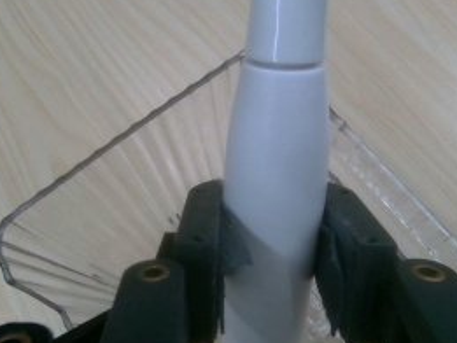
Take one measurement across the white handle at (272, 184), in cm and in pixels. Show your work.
Real size: about 2.3 cm
Edge pixels: (224, 183), (326, 187)
Size in the image = sqrt((326 - 224)^2 + (187 - 183)^2) = 102 px
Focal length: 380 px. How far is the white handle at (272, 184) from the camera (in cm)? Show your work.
Distance = focal length * real size / size in the image = 380 * 2.3 / 102 = 8.6 cm
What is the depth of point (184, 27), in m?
0.26
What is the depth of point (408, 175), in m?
0.21
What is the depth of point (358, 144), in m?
0.22
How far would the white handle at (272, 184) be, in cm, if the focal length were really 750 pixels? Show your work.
Distance = focal length * real size / size in the image = 750 * 2.3 / 102 = 16.9 cm
